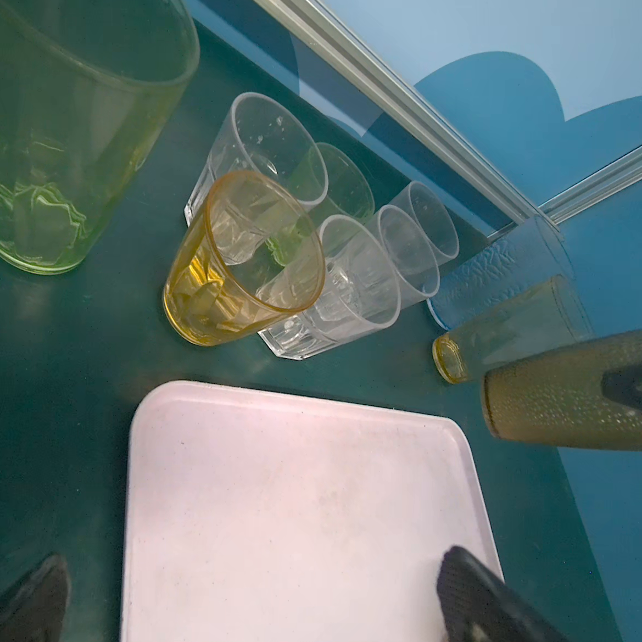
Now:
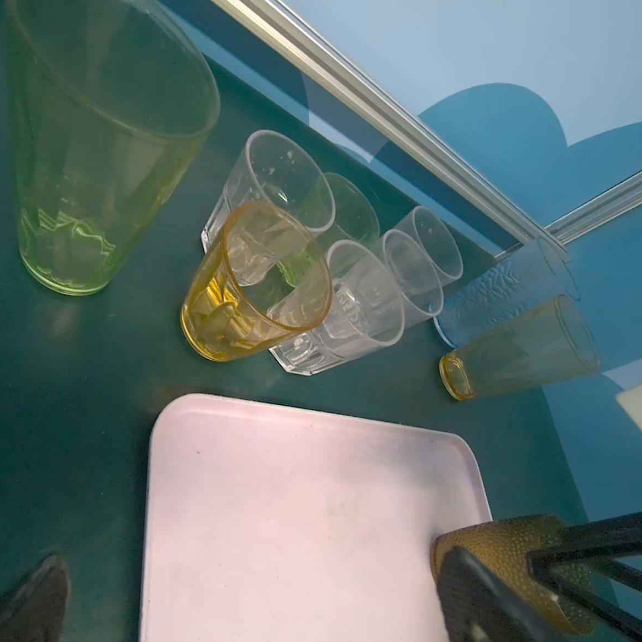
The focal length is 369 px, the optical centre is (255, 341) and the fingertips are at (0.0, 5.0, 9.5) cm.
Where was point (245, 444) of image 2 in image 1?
[233, 433]
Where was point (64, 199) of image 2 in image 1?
[22, 161]
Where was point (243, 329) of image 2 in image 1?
[229, 311]
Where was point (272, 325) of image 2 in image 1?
[260, 307]
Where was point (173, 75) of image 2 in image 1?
[145, 17]
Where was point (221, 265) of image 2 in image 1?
[204, 241]
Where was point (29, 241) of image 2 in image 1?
out of view
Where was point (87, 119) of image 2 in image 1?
[41, 61]
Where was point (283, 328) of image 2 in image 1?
[273, 310]
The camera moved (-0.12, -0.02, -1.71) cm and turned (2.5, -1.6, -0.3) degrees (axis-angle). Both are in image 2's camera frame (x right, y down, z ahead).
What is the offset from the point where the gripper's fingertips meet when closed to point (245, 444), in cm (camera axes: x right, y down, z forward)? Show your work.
In image 1: (233, 433)
Lens distortion: small
With the camera's turn undone = (233, 433) rotated by (-2.5, 1.6, 0.3) degrees = (243, 450)
Parallax in y = 450 - 444 = 6 px, too small to triangulate
Estimated depth ~ 27.2 cm
Right of the camera ~ -0.7 cm
Down from the camera ~ 7.1 cm
From the fingertips = (right, down, depth) - fingertips = (-0.7, 7.1, 27.2) - (0.0, 5.0, 9.5) = (-0.7, 2.1, 17.7) cm
Would closing now pinch that exact spot? no
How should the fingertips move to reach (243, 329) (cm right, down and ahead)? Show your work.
In image 1: (229, 311)
Lens distortion: small
With the camera's turn undone = (229, 311) rotated by (-2.5, 1.6, 0.3) degrees = (240, 327)
Parallax in x = 240 - 243 = -3 px, too small to triangulate
Estimated depth ~ 23.0 cm
Right of the camera = (x - centre x) * depth / focal length = (243 - 255) * 23.0 / 369 = -0.7 cm
Down from the camera = (y - centre y) * depth / focal length = (329 - 341) * 23.0 / 369 = -0.7 cm
From the fingertips = (right, down, depth) - fingertips = (-0.7, -0.7, 23.0) - (0.0, 5.0, 9.5) = (-0.7, -5.7, 13.5) cm
Would closing now pinch that exact spot? no
